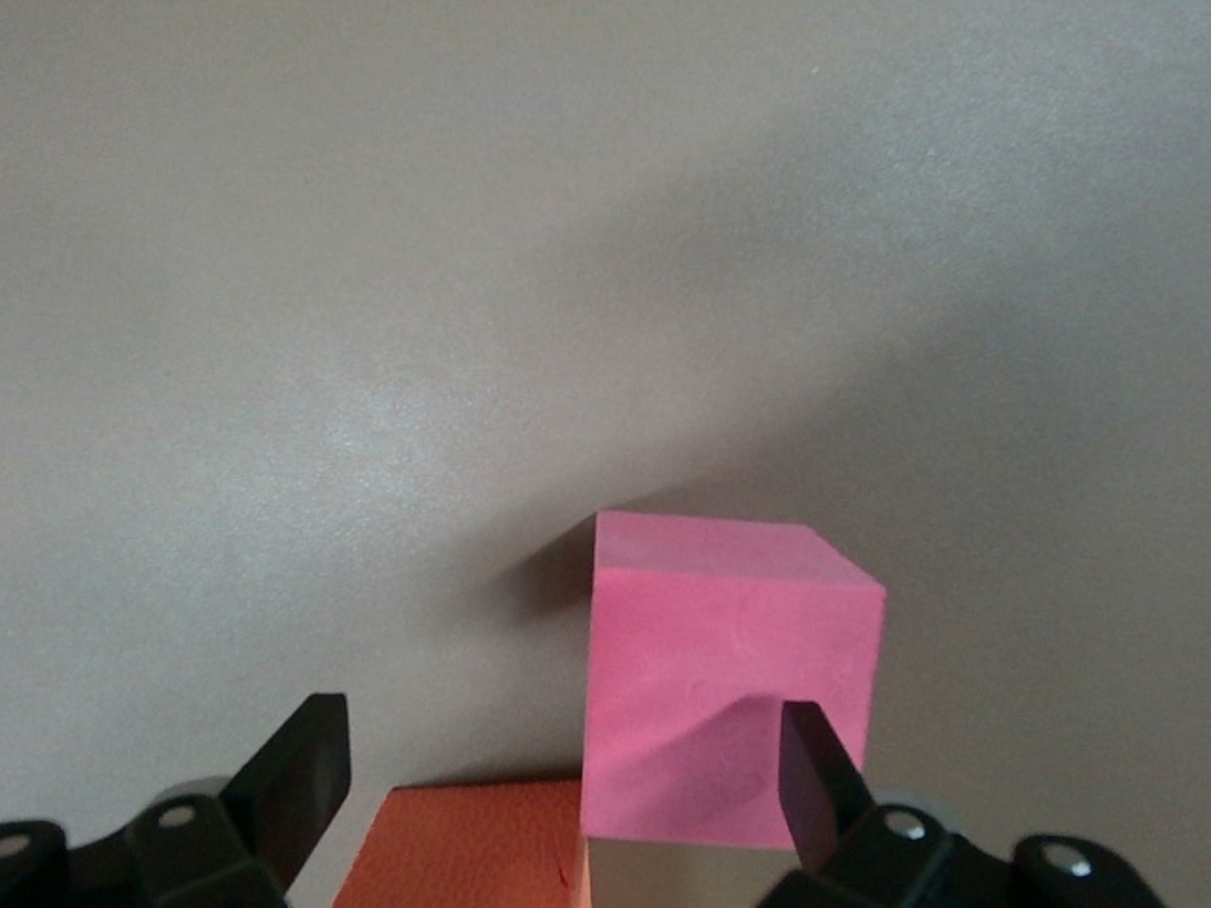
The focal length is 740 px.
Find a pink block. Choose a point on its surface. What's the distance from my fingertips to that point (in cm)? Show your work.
Where the fingertips would meet: at (565, 739), depth ≈ 16.4 cm
Pink block: at (725, 619), depth ≈ 15.1 cm
Forward = object depth - fingertip depth = 15.1 - 16.4 = -1.3 cm
Right of the fingertips ≈ 3.4 cm
Down from the fingertips ≈ -3.0 cm
Straight-line distance = sqrt(forward^2 + right^2 + down^2) = sqrt((-1.3)^2 + 3.4^2 + (-3.0)^2) = 4.7 cm
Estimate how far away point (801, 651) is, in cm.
15.1
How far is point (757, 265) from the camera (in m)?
0.198
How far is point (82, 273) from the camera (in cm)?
19.9
